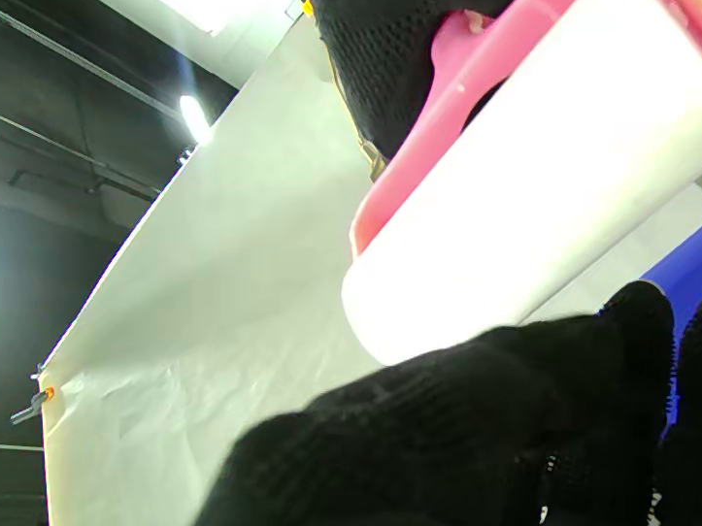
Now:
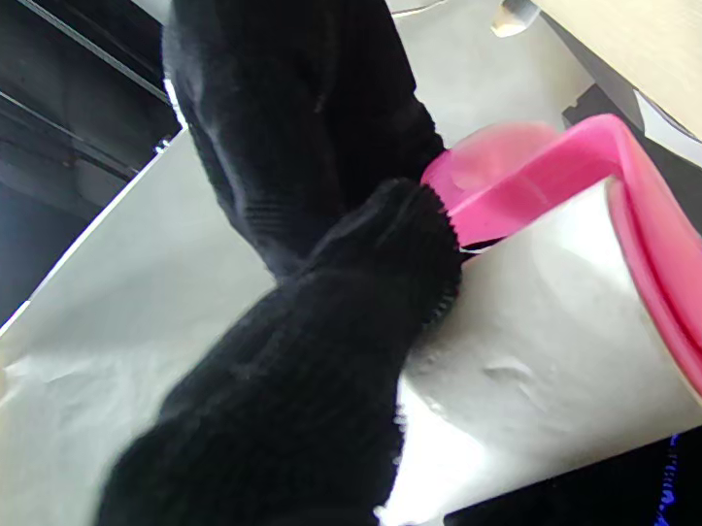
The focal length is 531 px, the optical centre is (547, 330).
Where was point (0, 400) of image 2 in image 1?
[60, 417]
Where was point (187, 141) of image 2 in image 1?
[210, 148]
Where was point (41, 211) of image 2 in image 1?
[73, 238]
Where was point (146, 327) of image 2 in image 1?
[190, 334]
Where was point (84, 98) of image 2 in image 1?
[101, 124]
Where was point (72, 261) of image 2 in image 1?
[113, 278]
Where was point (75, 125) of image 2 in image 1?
[95, 152]
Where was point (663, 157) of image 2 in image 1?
hidden
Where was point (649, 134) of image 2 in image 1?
hidden
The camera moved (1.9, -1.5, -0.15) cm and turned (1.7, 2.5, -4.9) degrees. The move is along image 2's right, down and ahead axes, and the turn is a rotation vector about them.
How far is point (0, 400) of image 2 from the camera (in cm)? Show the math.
Match in image 1: (60, 417)
Lens distortion: too large to triangulate
Depth by eye: about 94.0 cm
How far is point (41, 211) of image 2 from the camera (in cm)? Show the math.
Match in image 1: (73, 238)
Lens distortion: too large to triangulate
Depth by eye: about 318.0 cm
